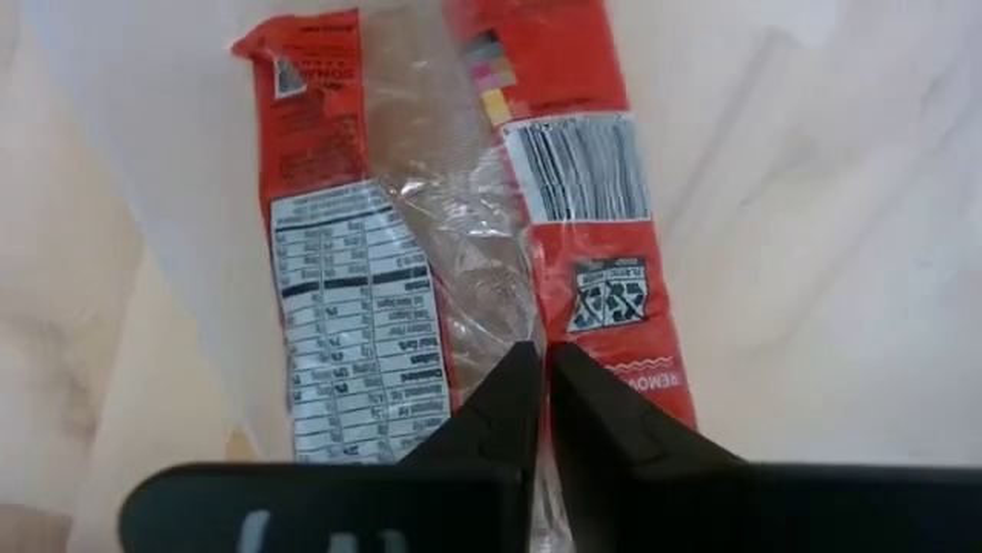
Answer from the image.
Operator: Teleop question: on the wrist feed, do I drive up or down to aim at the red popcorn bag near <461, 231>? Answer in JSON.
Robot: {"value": "up"}
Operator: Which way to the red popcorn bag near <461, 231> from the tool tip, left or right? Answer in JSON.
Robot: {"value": "left"}
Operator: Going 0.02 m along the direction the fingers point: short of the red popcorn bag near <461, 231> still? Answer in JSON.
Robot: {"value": false}
